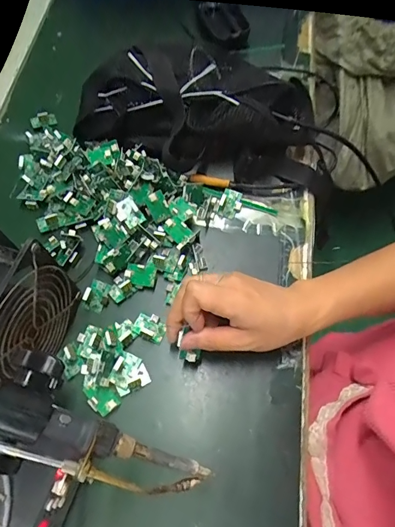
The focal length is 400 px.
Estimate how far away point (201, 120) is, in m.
0.419
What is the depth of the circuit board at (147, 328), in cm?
38.4
